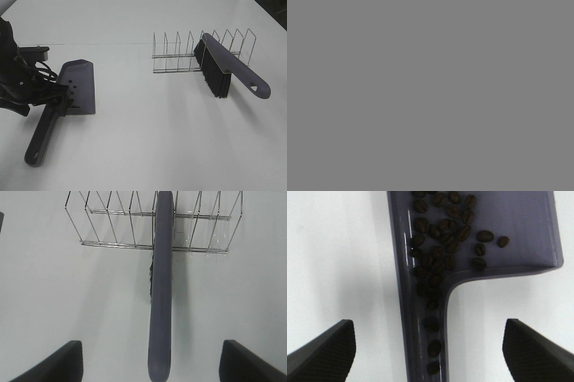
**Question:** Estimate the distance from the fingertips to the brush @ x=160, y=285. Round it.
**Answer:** 19 cm from the fingertips.

